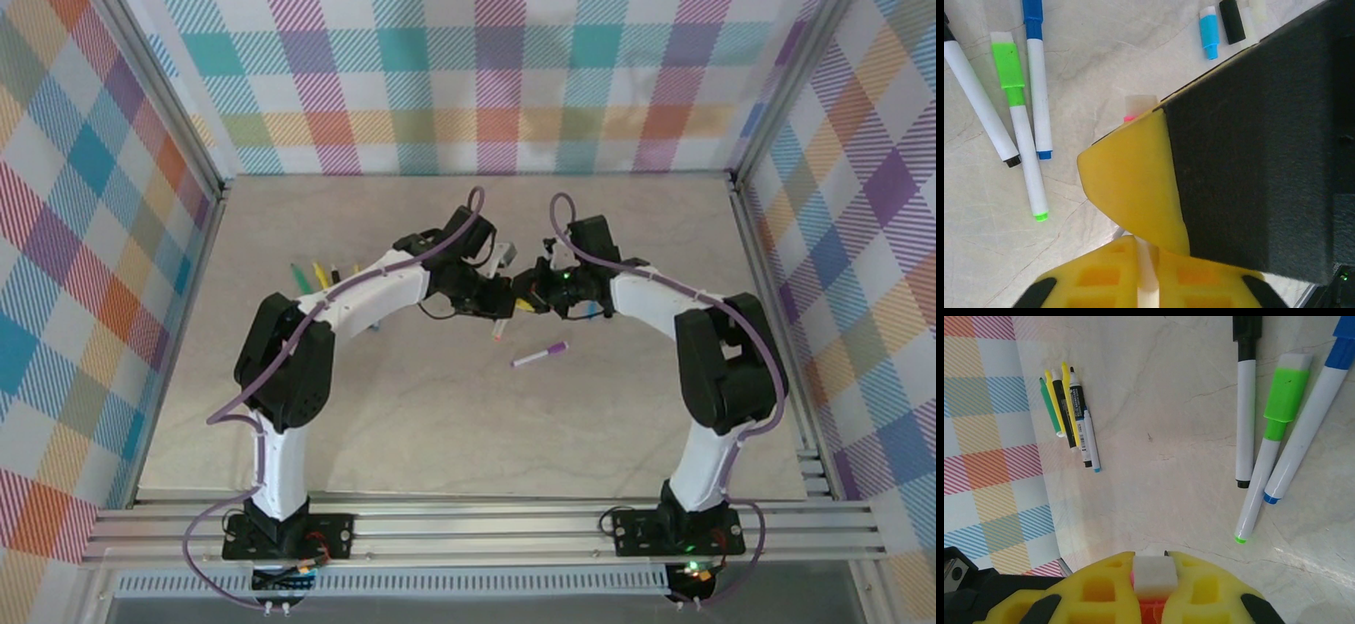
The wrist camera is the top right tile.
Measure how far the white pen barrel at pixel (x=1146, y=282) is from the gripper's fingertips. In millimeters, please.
14 millimeters
